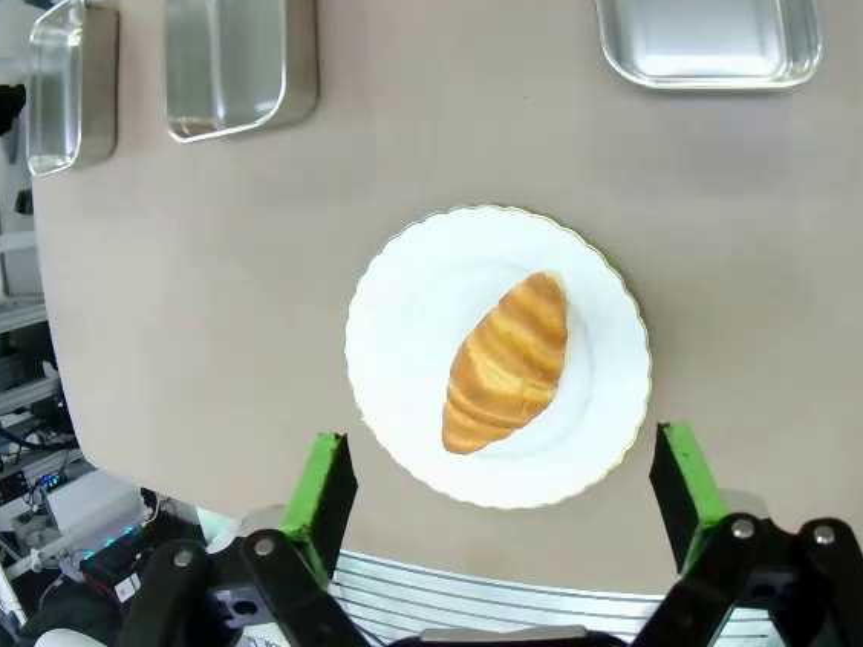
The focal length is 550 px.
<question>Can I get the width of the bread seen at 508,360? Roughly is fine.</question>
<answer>7 centimeters or so.</answer>
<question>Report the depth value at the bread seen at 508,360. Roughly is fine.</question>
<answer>It's about 34 centimeters away.</answer>
